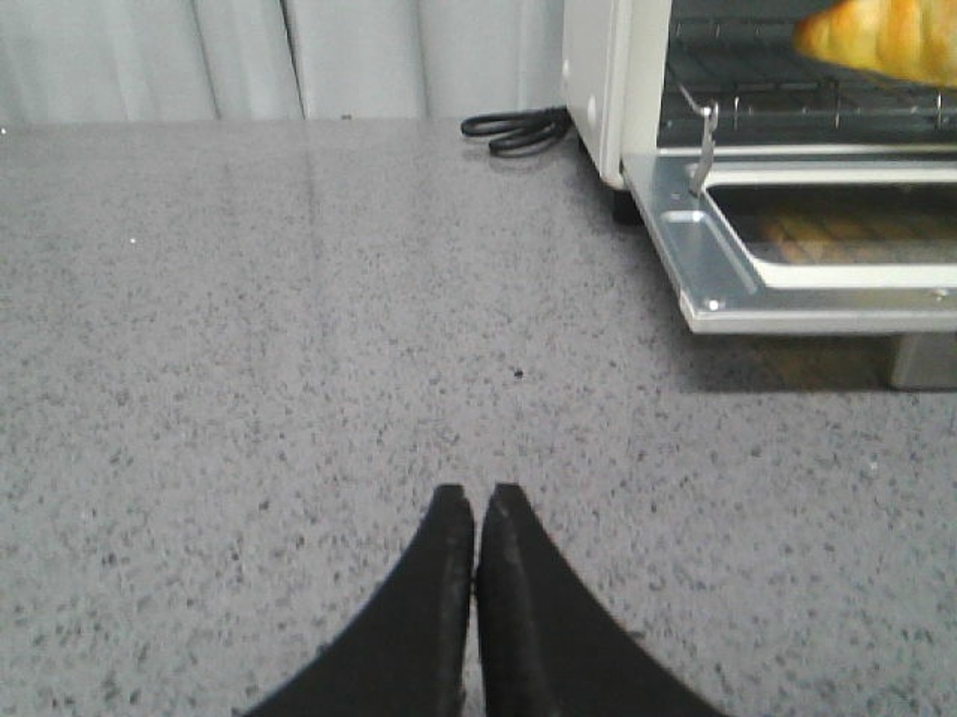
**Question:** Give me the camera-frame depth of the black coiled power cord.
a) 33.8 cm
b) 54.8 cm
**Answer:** b

